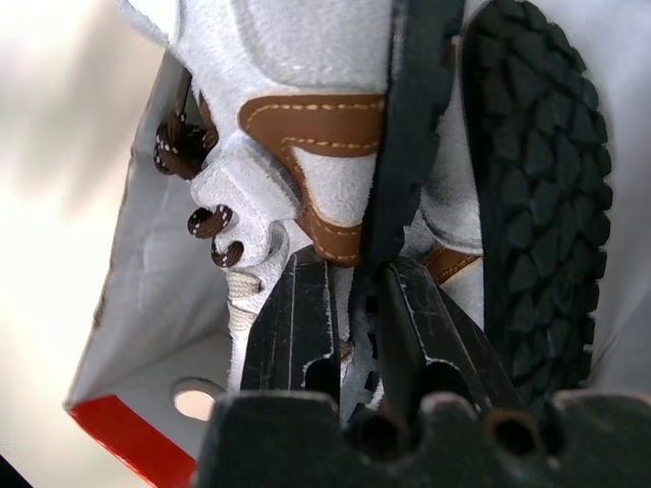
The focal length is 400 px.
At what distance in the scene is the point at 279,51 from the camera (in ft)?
0.216

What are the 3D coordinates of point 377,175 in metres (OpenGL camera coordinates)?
(0.011, 0.013, -0.075)

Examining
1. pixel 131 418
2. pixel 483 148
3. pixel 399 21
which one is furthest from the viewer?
pixel 131 418

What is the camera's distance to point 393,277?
3.33 inches

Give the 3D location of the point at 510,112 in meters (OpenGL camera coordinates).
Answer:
(0.043, 0.030, -0.090)

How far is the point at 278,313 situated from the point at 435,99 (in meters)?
0.046

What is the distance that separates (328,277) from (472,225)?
0.036 metres

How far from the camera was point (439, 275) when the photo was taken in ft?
0.314

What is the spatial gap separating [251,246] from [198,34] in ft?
0.150

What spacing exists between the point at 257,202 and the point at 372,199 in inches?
0.95

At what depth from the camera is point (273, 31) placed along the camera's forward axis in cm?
6.5

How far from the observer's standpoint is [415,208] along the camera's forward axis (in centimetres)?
8.2

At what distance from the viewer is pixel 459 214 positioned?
90 millimetres

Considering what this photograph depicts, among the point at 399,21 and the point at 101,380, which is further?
the point at 101,380

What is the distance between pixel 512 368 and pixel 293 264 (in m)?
0.058

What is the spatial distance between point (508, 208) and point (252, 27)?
0.065 meters

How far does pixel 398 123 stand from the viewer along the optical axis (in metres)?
0.069

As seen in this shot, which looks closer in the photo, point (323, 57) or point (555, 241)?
point (323, 57)

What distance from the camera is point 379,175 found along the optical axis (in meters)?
0.075

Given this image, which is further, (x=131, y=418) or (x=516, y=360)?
(x=131, y=418)

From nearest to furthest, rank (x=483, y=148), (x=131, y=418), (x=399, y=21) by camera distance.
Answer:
(x=399, y=21)
(x=483, y=148)
(x=131, y=418)

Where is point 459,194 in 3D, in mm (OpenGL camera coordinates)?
(30, 11, -88)

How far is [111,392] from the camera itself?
0.147 m
